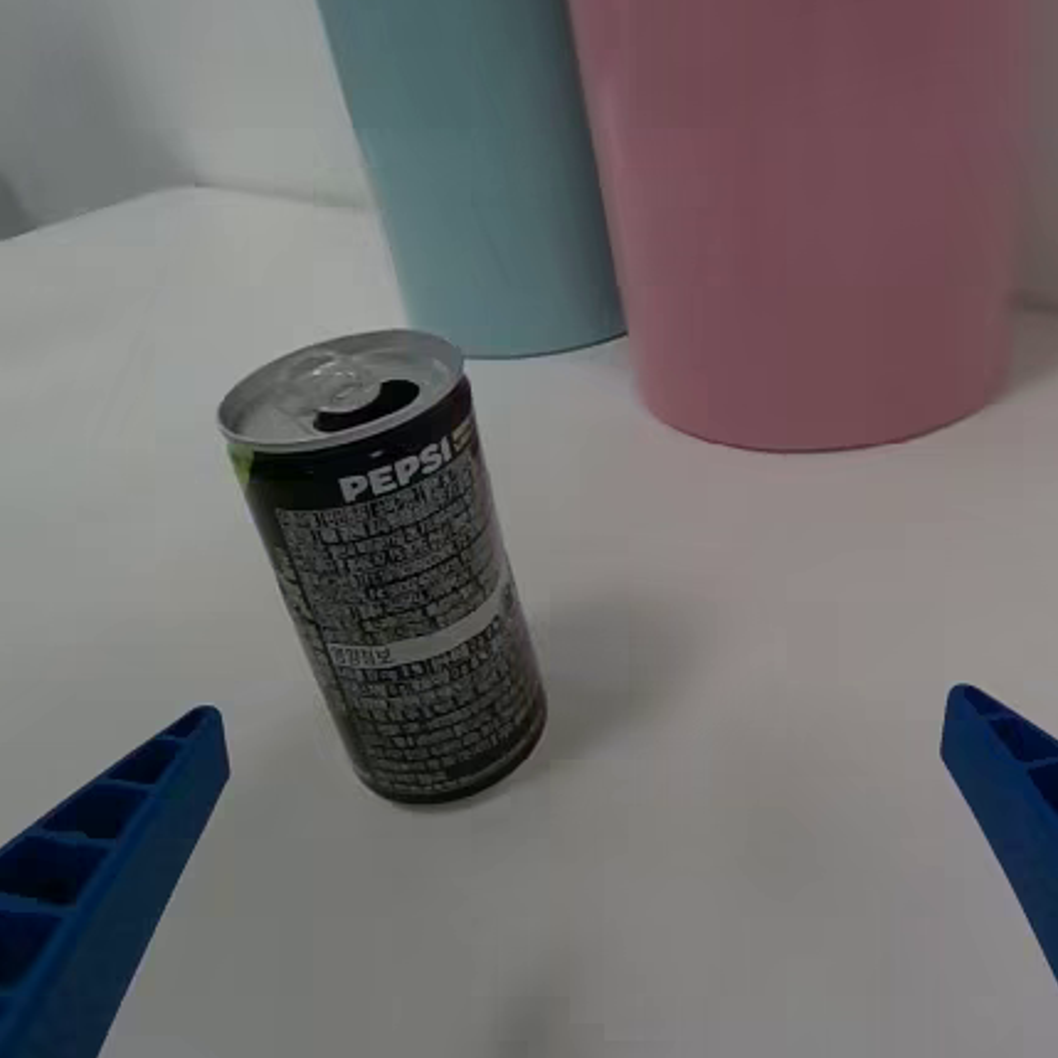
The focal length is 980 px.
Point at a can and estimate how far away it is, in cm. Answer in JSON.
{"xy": [393, 580], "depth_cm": 19.9}
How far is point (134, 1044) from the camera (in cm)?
19.2
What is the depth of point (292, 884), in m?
0.22
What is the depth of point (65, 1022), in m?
0.09
